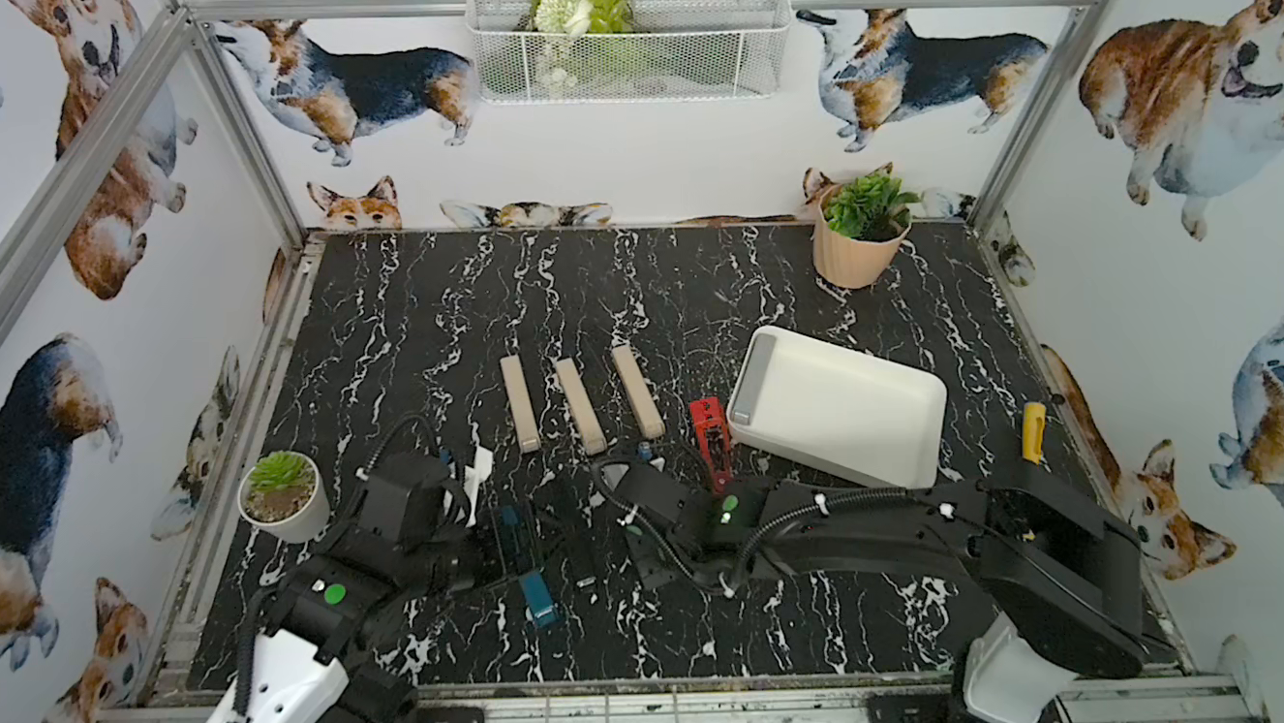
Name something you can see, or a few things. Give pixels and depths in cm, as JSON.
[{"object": "teal plier", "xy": [541, 607], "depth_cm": 82.3}, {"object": "small white potted succulent", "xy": [284, 495], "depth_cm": 84.8}, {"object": "black plier", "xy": [581, 554], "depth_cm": 88.5}, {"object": "beige plier", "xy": [525, 412], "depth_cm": 98.3}, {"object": "white storage tray", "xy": [866, 419], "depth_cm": 102.3}]
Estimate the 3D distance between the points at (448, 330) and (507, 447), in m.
0.228
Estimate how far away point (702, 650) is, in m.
0.815
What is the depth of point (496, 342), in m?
1.096
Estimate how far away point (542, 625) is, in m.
0.822
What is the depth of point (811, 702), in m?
0.791
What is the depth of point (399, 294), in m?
1.158
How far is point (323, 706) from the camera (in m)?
0.520
